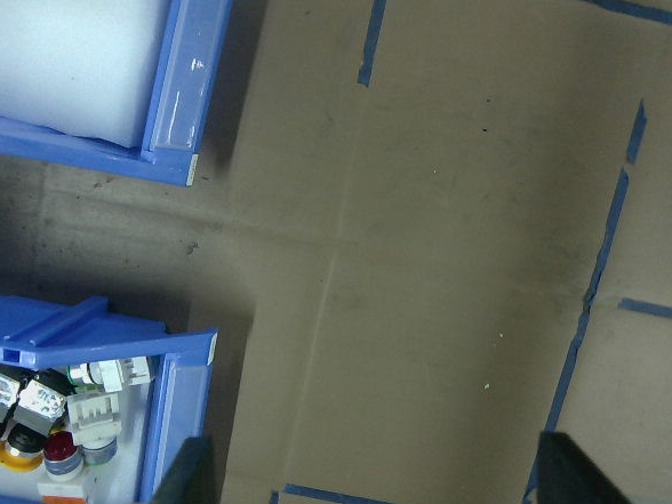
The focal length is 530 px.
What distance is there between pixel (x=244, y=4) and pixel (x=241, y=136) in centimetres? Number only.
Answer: 10.6
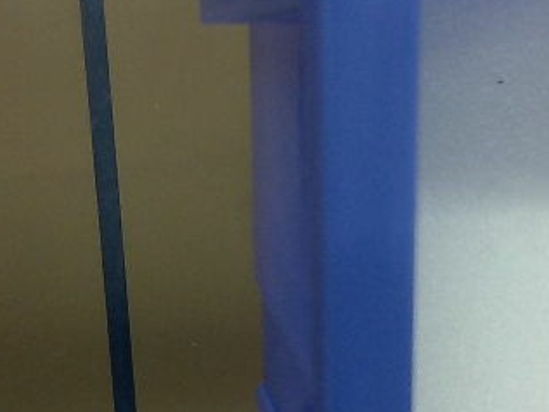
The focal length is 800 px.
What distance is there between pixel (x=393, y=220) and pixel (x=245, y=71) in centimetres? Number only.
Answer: 25.4
